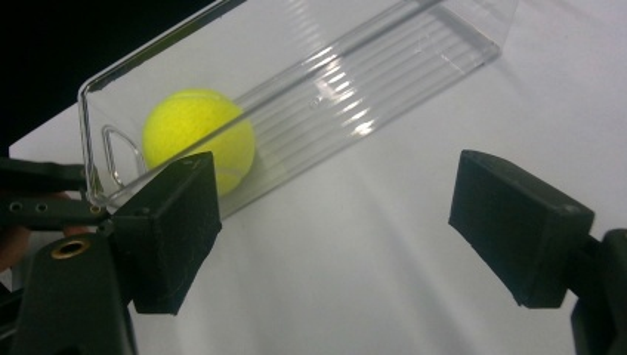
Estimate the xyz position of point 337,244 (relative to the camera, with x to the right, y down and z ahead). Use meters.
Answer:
(0.015, 0.040, 0.190)

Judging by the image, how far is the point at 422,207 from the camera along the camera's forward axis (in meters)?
0.19

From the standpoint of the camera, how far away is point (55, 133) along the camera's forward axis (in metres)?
0.31

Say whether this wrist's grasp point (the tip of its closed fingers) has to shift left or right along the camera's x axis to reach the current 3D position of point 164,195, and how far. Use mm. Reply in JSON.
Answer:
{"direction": "left", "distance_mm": 43}

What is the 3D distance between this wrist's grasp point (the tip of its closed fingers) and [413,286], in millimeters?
88

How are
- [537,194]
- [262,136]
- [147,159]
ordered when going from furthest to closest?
[262,136]
[147,159]
[537,194]

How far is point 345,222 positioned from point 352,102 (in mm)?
89

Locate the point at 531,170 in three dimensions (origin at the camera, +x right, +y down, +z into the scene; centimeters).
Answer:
(12.2, -0.4, 17.9)

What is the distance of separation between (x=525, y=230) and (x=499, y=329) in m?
0.11

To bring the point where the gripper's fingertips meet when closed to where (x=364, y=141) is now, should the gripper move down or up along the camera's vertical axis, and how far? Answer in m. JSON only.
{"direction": "up", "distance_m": 0.031}

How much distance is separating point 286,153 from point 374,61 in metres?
0.10

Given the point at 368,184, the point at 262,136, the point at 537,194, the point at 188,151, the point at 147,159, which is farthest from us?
the point at 262,136

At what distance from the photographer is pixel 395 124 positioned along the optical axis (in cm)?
21.5

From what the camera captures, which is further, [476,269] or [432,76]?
[432,76]

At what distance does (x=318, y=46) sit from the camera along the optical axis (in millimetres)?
265

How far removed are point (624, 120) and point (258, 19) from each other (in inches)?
11.15

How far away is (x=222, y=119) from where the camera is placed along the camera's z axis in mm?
180

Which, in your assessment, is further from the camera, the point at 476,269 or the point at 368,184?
the point at 368,184

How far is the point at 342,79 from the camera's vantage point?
24.2 cm

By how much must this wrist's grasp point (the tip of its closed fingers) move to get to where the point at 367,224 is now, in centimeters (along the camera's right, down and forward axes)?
(2.3, 2.1, 7.9)

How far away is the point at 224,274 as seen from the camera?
0.20 metres

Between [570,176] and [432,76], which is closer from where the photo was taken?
[570,176]

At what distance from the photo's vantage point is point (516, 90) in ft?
0.66

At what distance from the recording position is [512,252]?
0.255 feet

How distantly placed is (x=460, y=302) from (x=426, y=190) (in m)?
0.06

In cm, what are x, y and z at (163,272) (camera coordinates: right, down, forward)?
(-3.3, 2.1, 7.1)

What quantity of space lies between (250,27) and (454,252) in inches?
10.26
